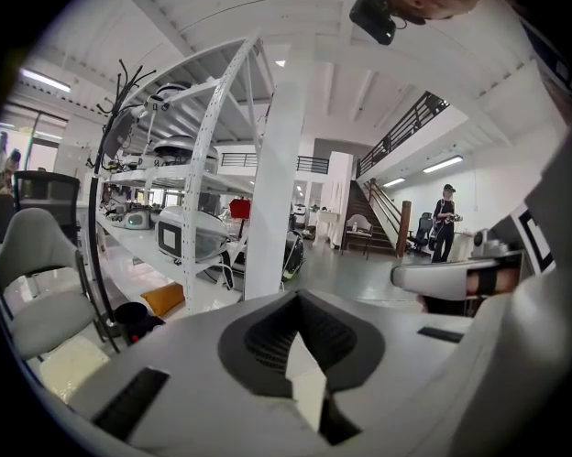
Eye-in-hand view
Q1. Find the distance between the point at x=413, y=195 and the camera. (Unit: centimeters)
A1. ~315.9 centimeters

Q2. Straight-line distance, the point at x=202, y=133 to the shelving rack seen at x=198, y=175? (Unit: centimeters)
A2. ~15.6 centimeters

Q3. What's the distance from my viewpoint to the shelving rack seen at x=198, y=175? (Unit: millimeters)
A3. ~417 millimeters

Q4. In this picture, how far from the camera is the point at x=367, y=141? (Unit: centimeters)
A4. ~535.7 centimeters

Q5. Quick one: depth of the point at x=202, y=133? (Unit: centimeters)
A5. ~38.9 centimeters

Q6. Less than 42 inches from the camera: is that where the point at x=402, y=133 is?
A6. no

